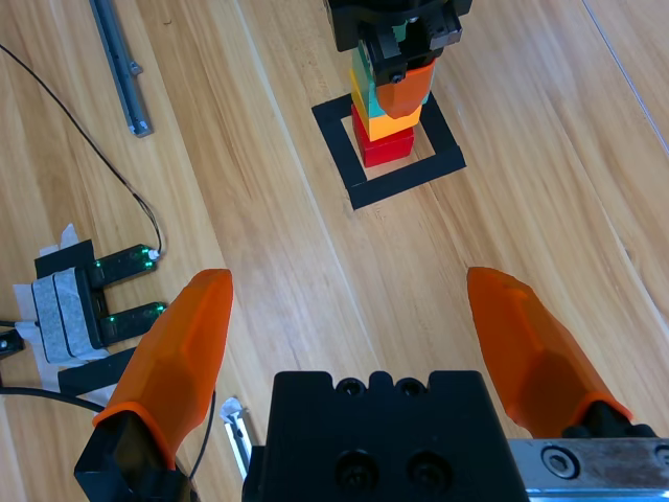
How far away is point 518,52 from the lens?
1.165 feet

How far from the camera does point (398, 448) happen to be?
2.75 inches

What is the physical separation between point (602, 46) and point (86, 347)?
50.5 cm

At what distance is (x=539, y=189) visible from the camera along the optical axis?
33.8cm

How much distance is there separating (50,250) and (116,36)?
206 mm

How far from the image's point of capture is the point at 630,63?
345 millimetres

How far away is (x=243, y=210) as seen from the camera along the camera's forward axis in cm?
35.7

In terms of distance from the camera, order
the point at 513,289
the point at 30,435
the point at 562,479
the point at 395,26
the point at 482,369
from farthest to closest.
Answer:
the point at 30,435 > the point at 482,369 > the point at 395,26 > the point at 513,289 > the point at 562,479

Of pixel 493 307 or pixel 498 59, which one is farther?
pixel 498 59

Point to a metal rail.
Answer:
(115, 63)

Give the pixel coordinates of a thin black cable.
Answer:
(116,174)

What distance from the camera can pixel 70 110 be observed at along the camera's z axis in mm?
384

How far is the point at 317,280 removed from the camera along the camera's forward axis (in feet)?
1.128

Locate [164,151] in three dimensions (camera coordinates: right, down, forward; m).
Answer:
(-0.154, -0.099, 0.371)

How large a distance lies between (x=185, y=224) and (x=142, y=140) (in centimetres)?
9.1

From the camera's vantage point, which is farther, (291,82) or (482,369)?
(291,82)

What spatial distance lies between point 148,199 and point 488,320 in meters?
0.329

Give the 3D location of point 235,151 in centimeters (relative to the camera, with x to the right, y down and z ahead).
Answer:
(-8.8, -9.7, 36.5)

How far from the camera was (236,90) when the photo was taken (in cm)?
37.3
